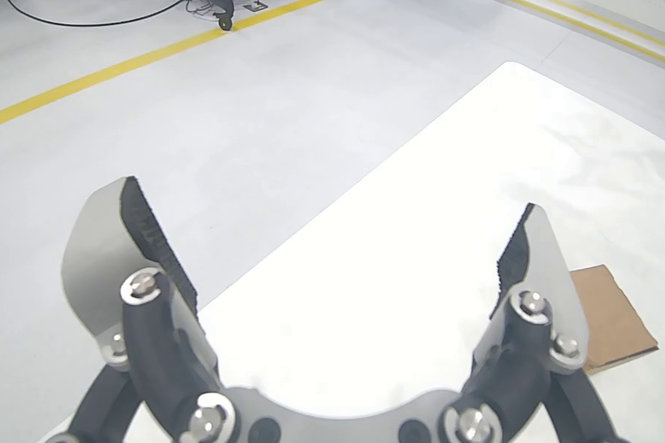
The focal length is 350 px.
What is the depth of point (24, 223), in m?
1.046
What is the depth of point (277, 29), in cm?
201.6
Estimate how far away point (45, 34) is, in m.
1.760
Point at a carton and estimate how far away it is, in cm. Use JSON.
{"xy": [609, 319], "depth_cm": 30.2}
